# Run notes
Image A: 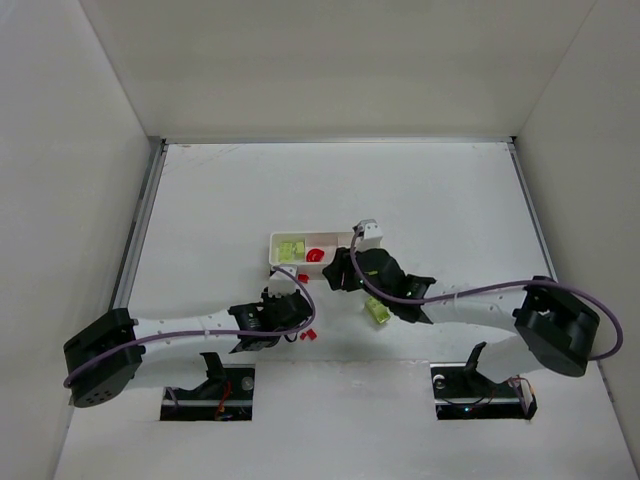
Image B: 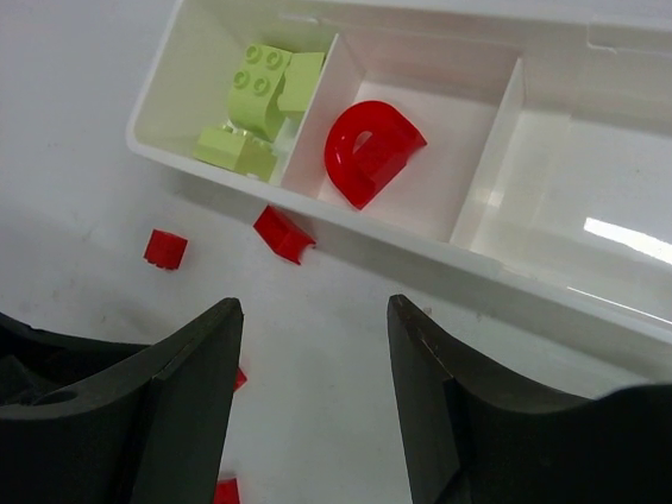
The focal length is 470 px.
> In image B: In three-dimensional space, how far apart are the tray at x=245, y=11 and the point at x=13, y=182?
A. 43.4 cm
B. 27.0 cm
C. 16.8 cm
B.
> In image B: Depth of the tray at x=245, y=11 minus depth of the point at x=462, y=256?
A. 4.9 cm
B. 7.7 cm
B.
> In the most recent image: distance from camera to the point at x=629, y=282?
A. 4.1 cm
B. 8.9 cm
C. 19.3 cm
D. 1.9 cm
C.
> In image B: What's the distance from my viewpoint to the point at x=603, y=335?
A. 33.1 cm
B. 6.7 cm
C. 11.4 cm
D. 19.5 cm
D.
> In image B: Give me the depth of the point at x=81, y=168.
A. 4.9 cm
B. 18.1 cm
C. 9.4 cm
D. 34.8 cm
D.
